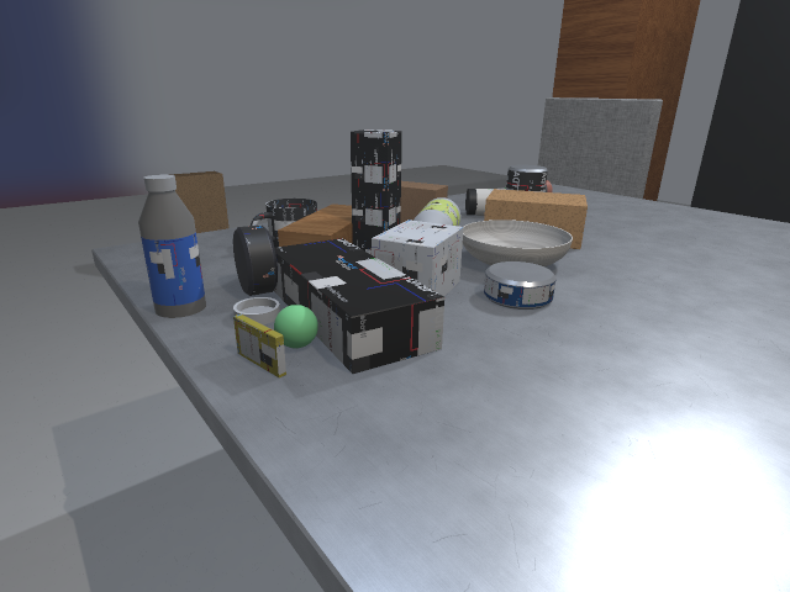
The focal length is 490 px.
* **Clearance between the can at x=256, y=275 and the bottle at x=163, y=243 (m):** 0.05
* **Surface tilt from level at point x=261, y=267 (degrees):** 84
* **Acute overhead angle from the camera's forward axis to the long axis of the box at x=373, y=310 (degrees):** 31
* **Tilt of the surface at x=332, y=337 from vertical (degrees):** 0
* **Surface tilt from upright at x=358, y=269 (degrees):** 90
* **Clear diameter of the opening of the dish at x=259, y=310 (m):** 0.04
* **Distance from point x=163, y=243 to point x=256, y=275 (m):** 0.10
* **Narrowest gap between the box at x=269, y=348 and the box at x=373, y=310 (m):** 0.05
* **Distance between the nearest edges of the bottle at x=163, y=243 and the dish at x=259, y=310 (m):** 0.04
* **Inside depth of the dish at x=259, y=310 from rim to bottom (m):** 0.01
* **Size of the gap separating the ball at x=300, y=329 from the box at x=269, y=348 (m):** 0.02
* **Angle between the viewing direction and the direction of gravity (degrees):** 68
